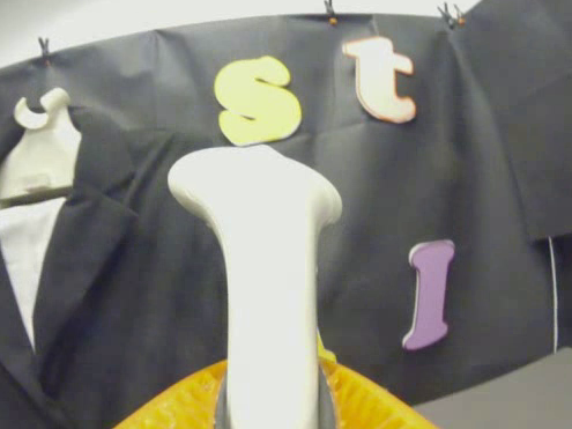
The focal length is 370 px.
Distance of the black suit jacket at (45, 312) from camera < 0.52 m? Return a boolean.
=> True
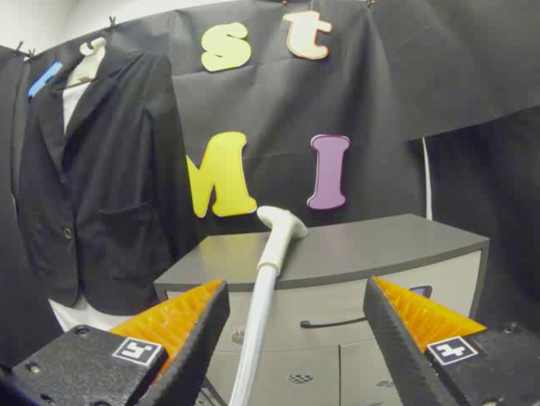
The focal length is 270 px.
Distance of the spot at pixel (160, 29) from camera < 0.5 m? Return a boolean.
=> False
